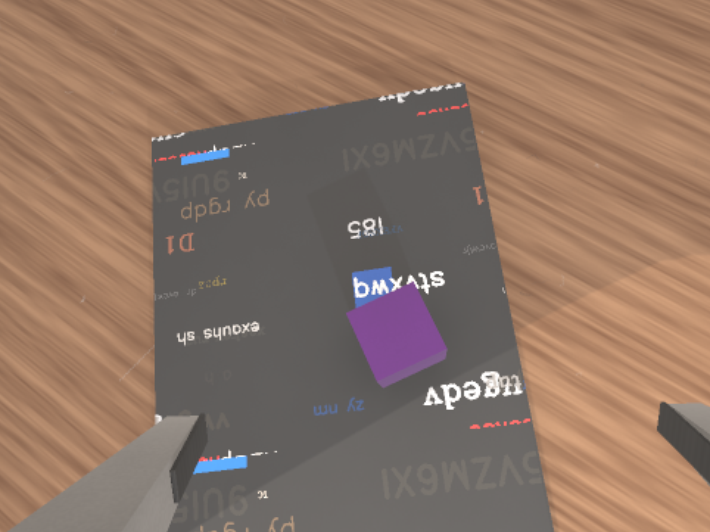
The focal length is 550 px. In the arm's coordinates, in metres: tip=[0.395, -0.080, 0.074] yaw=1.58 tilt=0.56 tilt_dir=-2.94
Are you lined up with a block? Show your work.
Block: at (398, 335)
Where the gripper would land: (431, 427)
Error right in the picture ≈ -0.009 m
Error up in the picture ≈ 0.029 m
Picture right, in the arm's axes = (cos(yaw), sin(yaw)) = (cos(1.58), sin(1.58)) = (-0.009, 1.000)
Picture up, in the arm's axes = (-sin(yaw), cos(yaw)) = (-1.000, -0.009)
Move = error right × picture right + error up × picture up = -0.009 × (-0.009, 1.000) + 0.029 × (-1.000, -0.009) = (-0.029, -0.009) m
Goal = tip + move = (0.395, -0.080) + (-0.029, -0.009) = (0.366, -0.089) m
Distance to move = √((-0.029)² + (-0.009)²) = 0.030 m
Lined up (within 0.02 m)? 0.030 ≥ 0.02, so no
